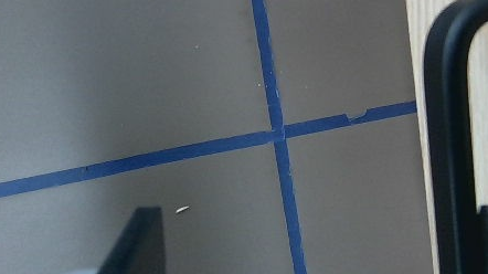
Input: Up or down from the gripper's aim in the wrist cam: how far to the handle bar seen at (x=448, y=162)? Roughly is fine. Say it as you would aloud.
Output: one inch up
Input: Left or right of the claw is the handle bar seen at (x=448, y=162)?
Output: right
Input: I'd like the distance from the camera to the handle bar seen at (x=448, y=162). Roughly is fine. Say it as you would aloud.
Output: five inches
